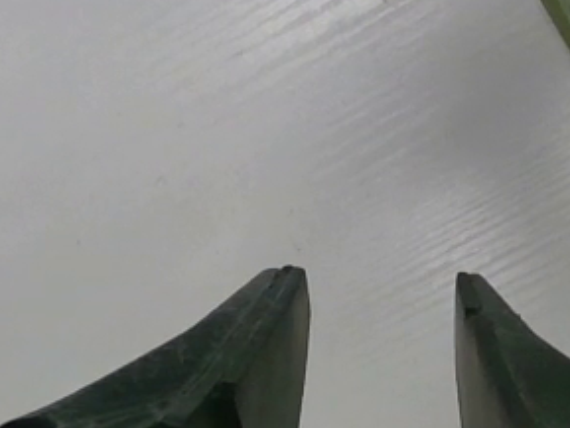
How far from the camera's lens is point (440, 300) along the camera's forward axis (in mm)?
250

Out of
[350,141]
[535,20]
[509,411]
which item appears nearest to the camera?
[509,411]

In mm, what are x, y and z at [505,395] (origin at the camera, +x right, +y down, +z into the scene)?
(24, 20, 84)

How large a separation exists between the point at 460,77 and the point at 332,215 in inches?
2.38

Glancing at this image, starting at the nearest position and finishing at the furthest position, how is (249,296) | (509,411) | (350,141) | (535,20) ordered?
(509,411) < (249,296) < (535,20) < (350,141)

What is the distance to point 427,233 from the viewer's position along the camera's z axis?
243mm

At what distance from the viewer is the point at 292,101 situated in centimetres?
24.1

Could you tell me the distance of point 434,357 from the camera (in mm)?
257

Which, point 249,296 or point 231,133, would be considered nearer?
point 249,296

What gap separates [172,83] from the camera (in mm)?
249

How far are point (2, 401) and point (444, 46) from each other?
0.700 feet

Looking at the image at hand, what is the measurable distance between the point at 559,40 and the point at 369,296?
102 mm

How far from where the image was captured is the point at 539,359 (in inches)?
3.69

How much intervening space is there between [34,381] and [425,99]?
0.181 metres

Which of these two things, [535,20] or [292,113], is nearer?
[535,20]

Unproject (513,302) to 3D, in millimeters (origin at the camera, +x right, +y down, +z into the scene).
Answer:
(74, 29, 243)

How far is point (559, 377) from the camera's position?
0.288 ft

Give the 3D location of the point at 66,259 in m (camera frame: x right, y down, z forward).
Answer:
(-0.075, 0.016, 0.282)

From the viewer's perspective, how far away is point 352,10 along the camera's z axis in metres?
0.226

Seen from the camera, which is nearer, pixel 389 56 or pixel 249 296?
pixel 249 296

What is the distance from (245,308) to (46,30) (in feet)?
0.549

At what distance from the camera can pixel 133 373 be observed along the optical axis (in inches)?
3.76

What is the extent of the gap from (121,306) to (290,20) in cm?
11.9
